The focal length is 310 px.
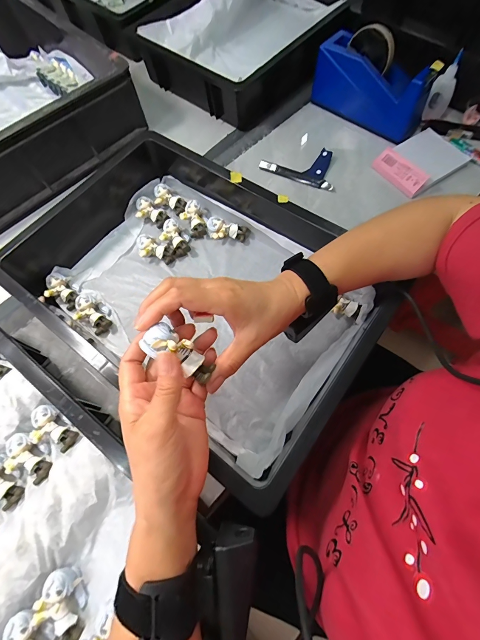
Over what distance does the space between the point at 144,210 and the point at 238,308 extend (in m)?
0.32

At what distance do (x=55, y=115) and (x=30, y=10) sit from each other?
1.081 feet

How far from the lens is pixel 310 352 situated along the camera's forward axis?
40.6 cm

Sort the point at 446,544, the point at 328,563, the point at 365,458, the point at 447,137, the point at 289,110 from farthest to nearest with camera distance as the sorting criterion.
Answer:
the point at 289,110, the point at 447,137, the point at 365,458, the point at 328,563, the point at 446,544

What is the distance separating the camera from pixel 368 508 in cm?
25.4

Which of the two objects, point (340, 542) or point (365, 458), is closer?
point (340, 542)

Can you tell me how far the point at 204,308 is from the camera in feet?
0.82

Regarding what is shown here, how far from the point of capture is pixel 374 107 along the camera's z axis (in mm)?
470

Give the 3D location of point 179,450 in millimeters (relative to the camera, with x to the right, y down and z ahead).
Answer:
(-42, 90, 214)

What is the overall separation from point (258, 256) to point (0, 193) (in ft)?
1.38

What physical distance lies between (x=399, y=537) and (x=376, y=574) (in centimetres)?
3.2

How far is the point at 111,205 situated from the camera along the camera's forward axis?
0.51m

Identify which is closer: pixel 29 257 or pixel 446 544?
pixel 446 544

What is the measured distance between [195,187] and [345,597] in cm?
51.1

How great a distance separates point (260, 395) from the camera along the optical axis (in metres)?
0.39

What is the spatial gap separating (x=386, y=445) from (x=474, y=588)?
0.12 meters

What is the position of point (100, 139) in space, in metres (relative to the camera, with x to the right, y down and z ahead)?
(-0.242, -0.314, 0.528)

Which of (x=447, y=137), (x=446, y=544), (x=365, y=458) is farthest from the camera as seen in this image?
(x=447, y=137)

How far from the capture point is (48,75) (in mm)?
582

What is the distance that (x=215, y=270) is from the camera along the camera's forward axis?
1.526 feet

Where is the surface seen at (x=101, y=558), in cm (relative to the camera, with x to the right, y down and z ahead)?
(-15.0, 25.8, 34.2)

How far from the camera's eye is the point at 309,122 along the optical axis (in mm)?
537

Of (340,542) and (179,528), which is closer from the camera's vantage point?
(179,528)
